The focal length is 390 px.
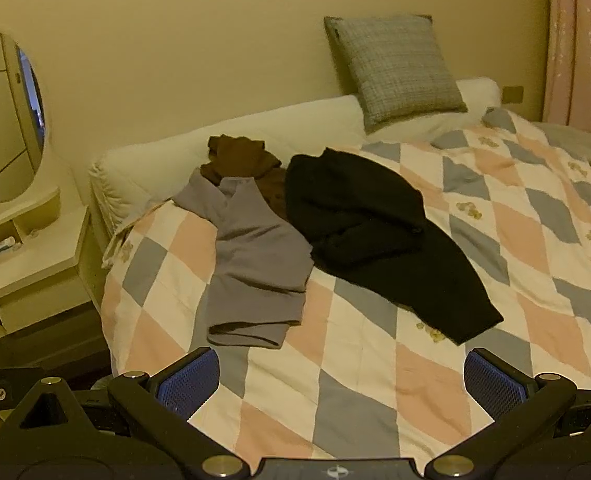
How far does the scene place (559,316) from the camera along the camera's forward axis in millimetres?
549

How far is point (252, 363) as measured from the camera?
1.826 feet

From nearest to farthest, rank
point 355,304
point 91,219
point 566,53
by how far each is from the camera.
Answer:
point 355,304
point 91,219
point 566,53

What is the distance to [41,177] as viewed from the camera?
862mm

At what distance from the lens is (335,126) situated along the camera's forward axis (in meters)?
1.065

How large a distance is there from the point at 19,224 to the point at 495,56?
1776 mm

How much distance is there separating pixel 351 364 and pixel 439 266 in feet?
0.819

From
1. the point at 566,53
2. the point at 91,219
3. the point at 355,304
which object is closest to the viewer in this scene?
the point at 355,304

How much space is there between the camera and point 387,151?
0.996 m

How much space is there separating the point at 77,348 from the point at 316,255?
3.048ft

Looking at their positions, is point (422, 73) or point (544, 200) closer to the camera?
point (544, 200)

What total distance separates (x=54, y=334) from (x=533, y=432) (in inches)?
53.31

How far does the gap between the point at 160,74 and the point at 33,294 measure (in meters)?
0.646

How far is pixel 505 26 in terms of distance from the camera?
129.5 cm

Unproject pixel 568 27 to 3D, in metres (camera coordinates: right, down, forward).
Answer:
(1.151, -0.974, 1.216)

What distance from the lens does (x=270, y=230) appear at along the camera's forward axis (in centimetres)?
73.5

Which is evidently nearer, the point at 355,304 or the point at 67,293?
the point at 355,304

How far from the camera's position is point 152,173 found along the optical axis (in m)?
0.913

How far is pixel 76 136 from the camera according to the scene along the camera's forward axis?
3.015ft

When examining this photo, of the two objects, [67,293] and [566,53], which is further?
[566,53]

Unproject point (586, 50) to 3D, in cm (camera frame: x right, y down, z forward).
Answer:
(121.3, -85.8, 119.4)

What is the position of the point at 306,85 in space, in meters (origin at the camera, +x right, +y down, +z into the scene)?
(0.024, -0.471, 1.132)

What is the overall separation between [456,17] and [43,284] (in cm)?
156.7
